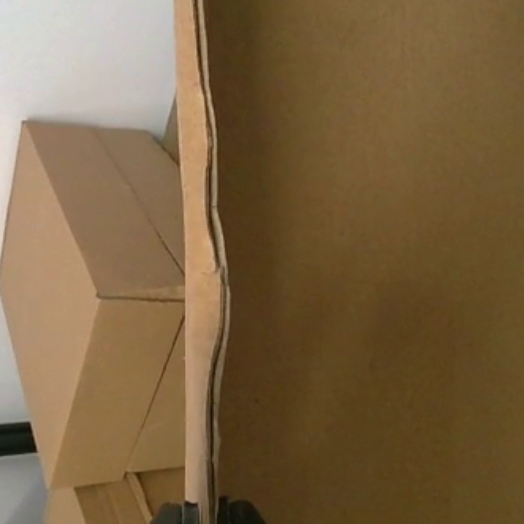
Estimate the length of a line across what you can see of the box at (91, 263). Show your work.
True size: about 31.1 cm
Edge pixels: (91, 127), (91, 483)
Size in the image = 483 - 127 = 356 px
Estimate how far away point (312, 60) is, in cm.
16.0
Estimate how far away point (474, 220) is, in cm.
18.4
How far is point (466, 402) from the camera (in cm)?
18.1
